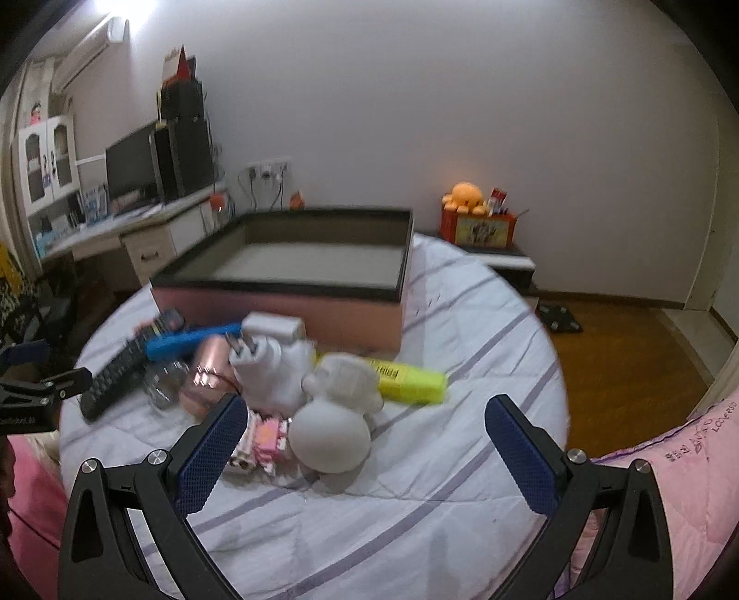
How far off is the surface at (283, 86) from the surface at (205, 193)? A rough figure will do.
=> Around 63 cm
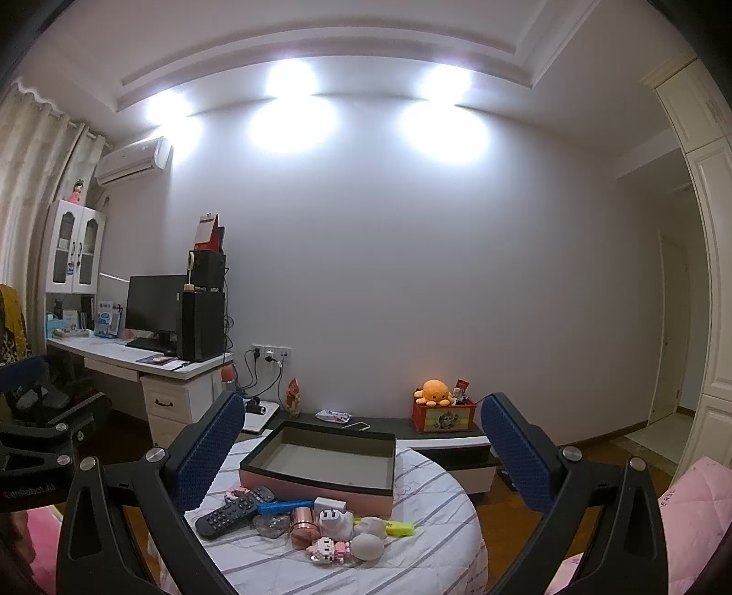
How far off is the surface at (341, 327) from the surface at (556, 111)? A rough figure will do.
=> Around 229 cm
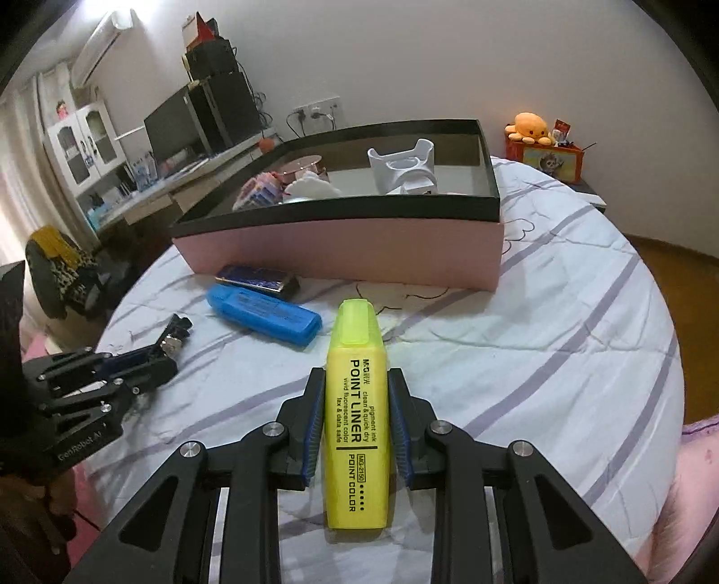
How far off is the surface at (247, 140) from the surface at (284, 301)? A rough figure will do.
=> Around 121 cm
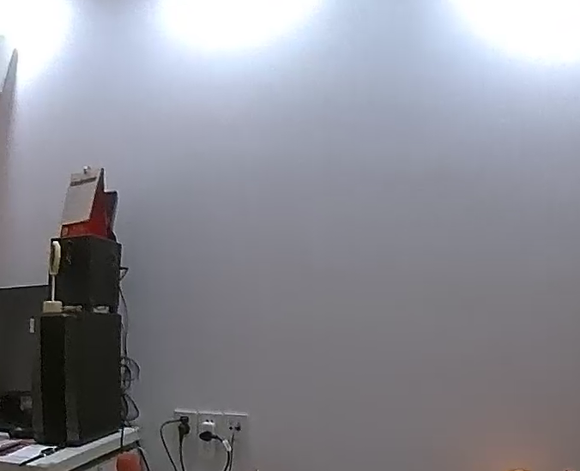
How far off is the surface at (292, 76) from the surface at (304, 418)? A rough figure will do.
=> Around 111 cm
